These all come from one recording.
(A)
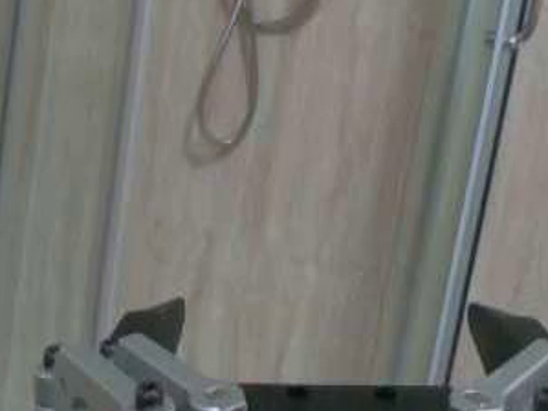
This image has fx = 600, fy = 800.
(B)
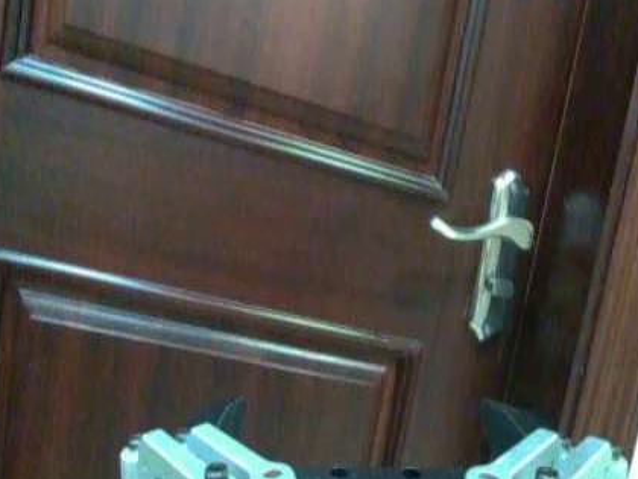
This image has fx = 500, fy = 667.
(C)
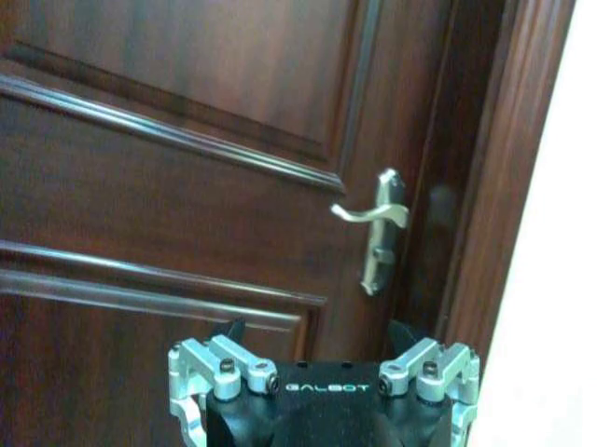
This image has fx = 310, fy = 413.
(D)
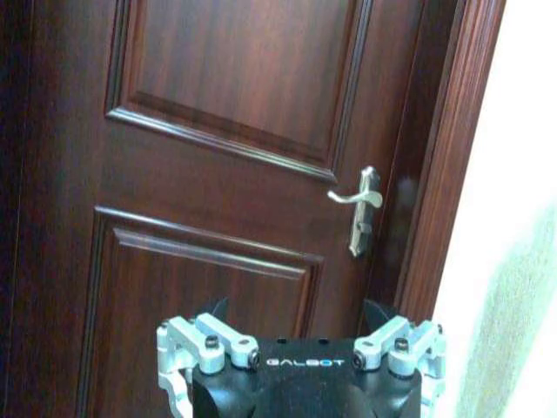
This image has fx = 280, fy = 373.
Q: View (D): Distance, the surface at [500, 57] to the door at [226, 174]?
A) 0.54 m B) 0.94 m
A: A
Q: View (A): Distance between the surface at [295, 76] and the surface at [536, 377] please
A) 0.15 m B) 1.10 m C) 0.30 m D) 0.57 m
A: B
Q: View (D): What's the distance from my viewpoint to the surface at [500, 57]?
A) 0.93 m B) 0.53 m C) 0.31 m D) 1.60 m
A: B
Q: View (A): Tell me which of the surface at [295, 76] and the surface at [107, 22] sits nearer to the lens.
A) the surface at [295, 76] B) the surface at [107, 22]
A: B
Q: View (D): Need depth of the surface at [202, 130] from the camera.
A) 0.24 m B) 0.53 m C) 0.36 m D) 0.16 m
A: B
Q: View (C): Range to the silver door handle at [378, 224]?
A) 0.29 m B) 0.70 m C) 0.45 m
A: C
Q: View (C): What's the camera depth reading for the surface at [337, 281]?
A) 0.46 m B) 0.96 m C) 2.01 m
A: A
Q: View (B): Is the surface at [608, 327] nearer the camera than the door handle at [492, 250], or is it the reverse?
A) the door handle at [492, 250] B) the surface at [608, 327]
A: B
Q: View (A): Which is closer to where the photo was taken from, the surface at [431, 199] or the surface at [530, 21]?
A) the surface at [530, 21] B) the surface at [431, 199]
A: A
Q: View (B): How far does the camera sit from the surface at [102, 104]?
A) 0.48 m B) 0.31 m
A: A
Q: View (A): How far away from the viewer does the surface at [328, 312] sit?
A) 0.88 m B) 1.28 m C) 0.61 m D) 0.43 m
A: B
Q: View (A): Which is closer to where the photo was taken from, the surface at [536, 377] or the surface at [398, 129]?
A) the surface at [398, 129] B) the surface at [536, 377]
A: B
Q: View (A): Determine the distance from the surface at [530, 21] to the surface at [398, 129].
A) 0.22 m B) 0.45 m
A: B
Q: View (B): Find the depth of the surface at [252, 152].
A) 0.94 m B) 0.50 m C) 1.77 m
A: B
